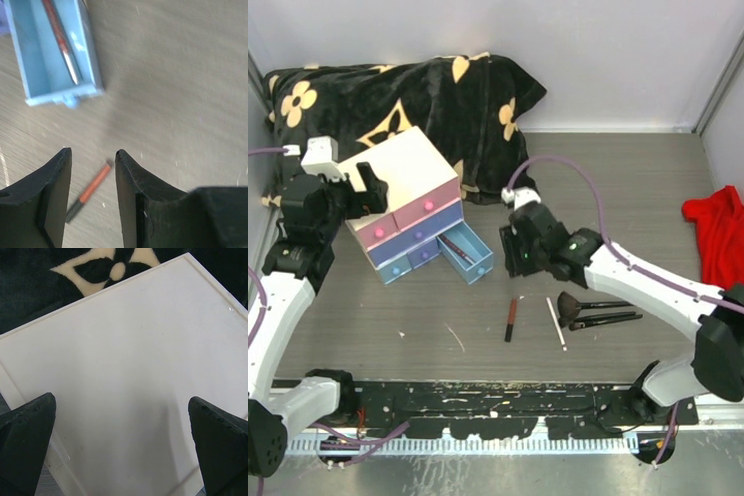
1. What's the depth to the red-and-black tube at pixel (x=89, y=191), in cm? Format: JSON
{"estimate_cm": 30.0}
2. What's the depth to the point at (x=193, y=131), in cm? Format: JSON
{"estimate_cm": 29.0}
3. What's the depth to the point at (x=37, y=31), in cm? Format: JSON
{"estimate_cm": 28.4}
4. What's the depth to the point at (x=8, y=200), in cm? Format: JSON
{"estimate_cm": 6.3}
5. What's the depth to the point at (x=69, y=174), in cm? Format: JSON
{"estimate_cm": 13.3}
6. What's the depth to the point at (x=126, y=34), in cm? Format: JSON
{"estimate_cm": 28.4}
